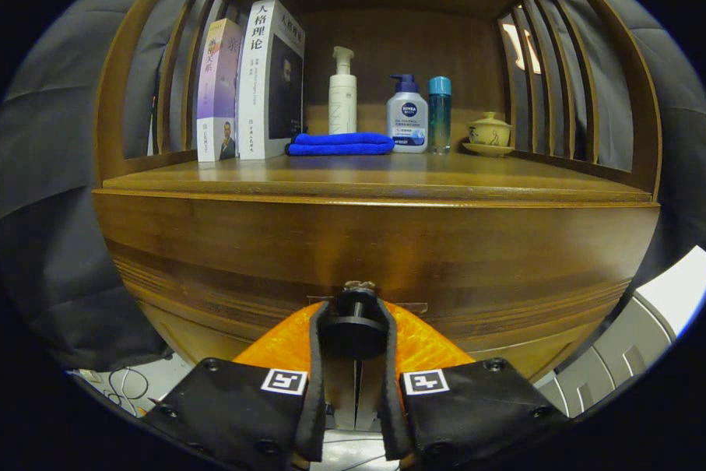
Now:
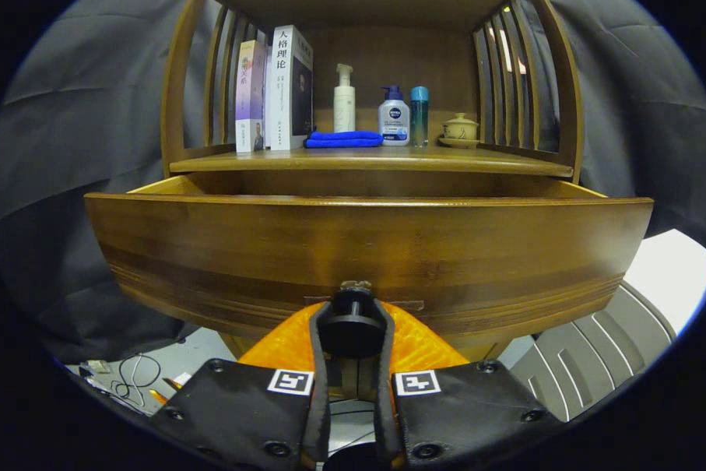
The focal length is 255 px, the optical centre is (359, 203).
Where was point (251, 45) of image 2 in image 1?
[222, 24]
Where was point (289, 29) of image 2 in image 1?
[270, 3]
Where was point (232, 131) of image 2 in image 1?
[194, 133]
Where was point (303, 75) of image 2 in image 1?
[290, 61]
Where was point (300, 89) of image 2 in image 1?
[283, 78]
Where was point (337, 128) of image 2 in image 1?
[333, 128]
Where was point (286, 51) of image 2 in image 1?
[263, 28]
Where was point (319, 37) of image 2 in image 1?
[314, 20]
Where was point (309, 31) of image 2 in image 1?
[302, 13]
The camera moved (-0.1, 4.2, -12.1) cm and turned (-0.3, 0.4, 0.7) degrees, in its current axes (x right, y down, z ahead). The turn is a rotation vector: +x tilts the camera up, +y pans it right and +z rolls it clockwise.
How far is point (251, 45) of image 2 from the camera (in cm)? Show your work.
Match in image 1: (222, 24)
Lens distortion: too large to triangulate
Depth ≈ 34.3 cm
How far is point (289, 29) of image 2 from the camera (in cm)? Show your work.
Match in image 1: (270, 3)
Lens distortion: too large to triangulate
Depth ≈ 33.9 cm
